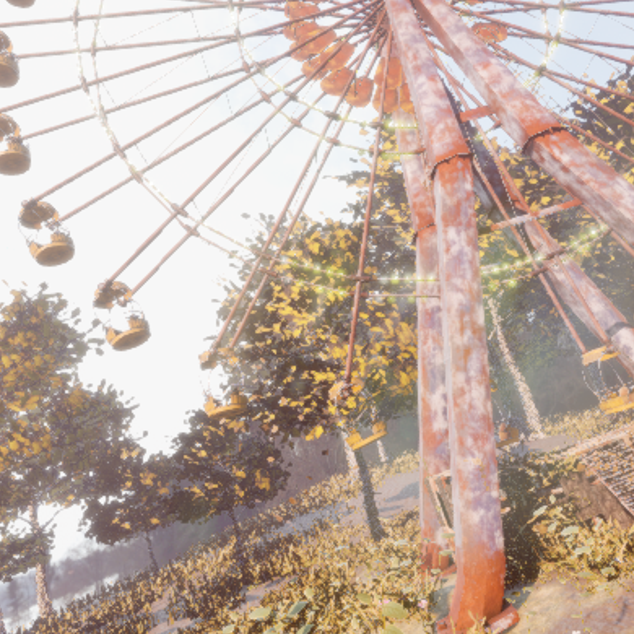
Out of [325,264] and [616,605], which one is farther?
[325,264]

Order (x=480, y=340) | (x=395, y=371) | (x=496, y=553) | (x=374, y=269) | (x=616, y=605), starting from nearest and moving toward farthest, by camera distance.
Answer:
(x=616, y=605)
(x=496, y=553)
(x=480, y=340)
(x=395, y=371)
(x=374, y=269)

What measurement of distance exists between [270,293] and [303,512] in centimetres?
2854

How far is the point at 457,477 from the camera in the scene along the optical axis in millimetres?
16168

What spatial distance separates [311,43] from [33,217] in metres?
15.8

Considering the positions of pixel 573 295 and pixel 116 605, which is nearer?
pixel 573 295

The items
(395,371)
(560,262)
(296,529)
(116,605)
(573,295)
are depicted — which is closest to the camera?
(560,262)

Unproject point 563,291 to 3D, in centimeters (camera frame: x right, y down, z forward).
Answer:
(1275, -135, 2581)

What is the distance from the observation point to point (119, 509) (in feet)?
145

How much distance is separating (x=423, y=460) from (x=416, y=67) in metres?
17.4

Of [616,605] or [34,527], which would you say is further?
[34,527]

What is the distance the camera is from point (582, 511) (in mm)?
17792

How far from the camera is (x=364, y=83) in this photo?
2733 cm

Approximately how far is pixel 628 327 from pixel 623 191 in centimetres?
843

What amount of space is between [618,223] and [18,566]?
4939 centimetres

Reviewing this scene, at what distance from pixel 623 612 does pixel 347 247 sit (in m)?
24.5

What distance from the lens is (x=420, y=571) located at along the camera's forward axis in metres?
22.6

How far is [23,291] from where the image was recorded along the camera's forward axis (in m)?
45.7

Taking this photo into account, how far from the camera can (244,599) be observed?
30584mm

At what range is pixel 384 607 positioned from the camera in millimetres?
11772

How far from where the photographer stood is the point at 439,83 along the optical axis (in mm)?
22435

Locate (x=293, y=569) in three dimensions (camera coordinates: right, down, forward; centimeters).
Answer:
(-130, 1567, 3314)

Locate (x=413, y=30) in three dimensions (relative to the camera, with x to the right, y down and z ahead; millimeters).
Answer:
(4633, -13553, 23790)
